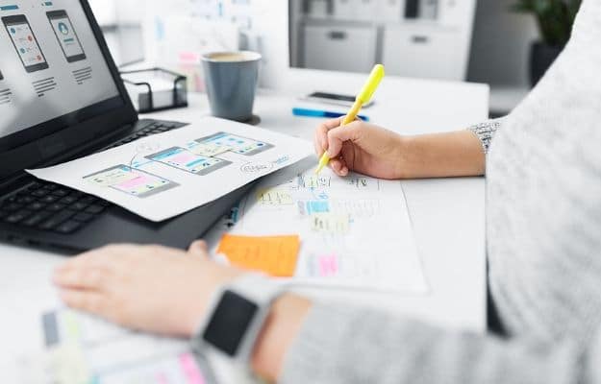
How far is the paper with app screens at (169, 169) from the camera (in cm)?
65.8
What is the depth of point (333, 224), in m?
0.570
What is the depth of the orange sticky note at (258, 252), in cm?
51.6
